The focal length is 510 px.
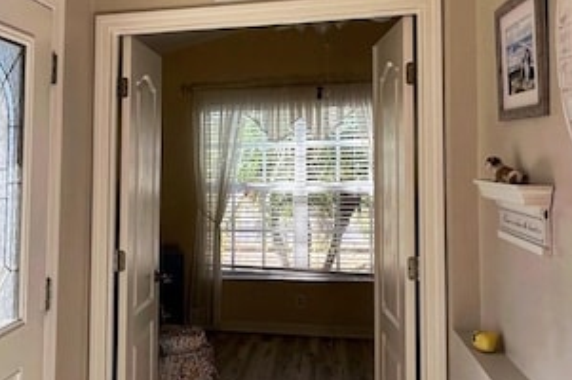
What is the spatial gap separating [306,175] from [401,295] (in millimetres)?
2980

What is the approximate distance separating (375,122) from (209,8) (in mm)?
939

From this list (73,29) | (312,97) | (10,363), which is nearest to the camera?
(10,363)

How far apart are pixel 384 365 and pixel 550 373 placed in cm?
125

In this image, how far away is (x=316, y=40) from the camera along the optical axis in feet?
16.2

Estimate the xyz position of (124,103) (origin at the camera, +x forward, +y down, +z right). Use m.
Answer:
(2.21, -0.36, -0.69)

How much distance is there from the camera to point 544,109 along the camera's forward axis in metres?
1.20

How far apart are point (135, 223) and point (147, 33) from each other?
814 mm

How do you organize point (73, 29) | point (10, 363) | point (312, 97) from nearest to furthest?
1. point (10, 363)
2. point (73, 29)
3. point (312, 97)

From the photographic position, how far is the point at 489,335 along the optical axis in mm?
1505

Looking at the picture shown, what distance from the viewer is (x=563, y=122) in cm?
110

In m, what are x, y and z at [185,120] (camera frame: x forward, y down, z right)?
(5.27, -0.69, -1.02)

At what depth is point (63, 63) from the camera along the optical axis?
77.3 inches

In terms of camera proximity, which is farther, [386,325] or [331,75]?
[331,75]

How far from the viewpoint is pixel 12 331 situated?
1.67 meters

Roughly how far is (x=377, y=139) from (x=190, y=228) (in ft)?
10.4

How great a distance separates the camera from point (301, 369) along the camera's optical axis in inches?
160

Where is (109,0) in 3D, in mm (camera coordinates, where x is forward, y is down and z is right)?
(2195, -785, -738)

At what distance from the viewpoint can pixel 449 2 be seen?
1.87m

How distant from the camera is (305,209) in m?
4.96

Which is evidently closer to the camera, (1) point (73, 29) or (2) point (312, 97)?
(1) point (73, 29)

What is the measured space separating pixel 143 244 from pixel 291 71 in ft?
10.1

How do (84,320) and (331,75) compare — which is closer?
(84,320)
